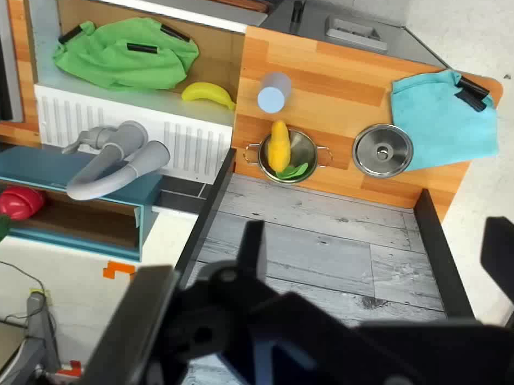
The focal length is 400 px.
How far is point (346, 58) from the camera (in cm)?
59.0
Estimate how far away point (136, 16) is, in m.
0.67
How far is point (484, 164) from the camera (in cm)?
122.7
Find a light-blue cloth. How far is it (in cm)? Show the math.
Position in the image: (452, 132)
Edge pixels: (397, 126), (494, 108)
Apparent size = √((494 − 397)² + (126 − 108)²) = 99 px
True size ≈ 14.1 cm
Distance = focal length × true size / apparent size = 400 × 14.1 / 99 = 57.0 cm
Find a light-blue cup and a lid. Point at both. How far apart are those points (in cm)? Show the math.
Light-blue cup: pixel (275, 88), depth ≈ 55.4 cm
Lid: pixel (382, 148), depth ≈ 65.2 cm
Offset in the image plane ≈ 18.1 cm
Depth offset = 65.2 − 55.4 = 9.8 cm
Straight-line distance = √(offset in the image plane² + depth offset²) = √(18.1² + 9.8²) = 20.6 cm
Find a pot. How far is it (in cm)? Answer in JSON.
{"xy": [304, 148], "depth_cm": 65.7}
